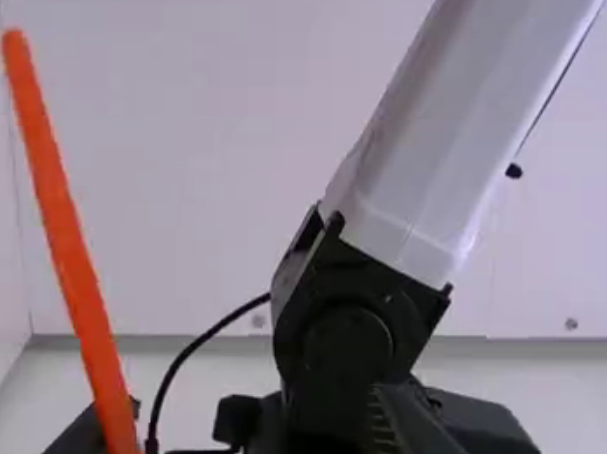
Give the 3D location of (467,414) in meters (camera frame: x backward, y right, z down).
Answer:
(-0.312, 0.071, 0.082)

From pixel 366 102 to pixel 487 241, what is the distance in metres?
0.242

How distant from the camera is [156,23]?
766 millimetres

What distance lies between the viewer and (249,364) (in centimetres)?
91.4

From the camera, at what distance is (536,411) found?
33.47 inches

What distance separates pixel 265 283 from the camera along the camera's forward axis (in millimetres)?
898

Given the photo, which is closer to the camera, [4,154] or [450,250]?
[450,250]

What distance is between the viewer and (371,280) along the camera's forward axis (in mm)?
273

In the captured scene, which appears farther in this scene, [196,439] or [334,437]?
[196,439]

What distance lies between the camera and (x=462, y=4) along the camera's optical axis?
0.263m

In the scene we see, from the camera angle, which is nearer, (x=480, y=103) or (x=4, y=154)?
(x=480, y=103)

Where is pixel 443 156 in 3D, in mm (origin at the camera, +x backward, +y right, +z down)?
(-268, 53, -28)

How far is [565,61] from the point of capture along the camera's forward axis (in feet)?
0.873

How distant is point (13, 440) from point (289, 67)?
0.521 meters

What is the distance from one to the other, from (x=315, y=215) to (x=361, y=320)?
0.074m

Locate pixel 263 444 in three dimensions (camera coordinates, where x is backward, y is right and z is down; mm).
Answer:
(-305, -18, 94)

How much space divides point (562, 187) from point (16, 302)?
69.7 cm

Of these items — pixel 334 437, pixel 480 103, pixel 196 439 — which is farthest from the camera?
pixel 196 439

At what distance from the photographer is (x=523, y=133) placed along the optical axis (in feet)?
0.889

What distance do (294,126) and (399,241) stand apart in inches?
22.35

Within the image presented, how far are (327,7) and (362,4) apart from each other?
4.0 centimetres

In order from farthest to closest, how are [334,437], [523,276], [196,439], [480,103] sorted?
1. [523,276]
2. [196,439]
3. [334,437]
4. [480,103]

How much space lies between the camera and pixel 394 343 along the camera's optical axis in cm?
27.6
